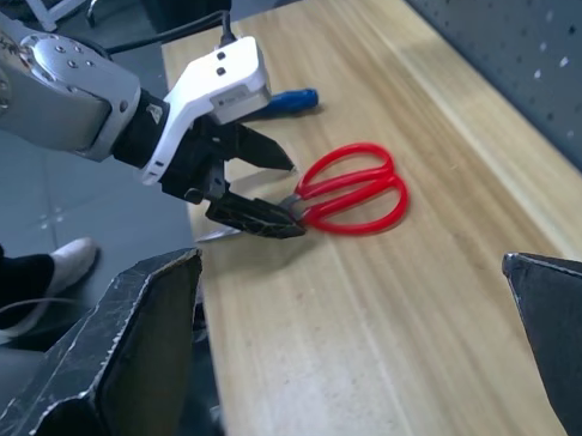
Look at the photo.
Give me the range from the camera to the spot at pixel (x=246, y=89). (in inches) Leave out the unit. 10.9
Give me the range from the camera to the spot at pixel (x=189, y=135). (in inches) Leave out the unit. 11.6
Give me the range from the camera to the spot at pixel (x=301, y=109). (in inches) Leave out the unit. 16.6
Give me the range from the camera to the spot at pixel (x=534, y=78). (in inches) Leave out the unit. 14.3
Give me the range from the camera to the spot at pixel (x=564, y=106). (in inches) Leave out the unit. 13.3
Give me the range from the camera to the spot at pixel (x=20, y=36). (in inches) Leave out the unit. 10.5
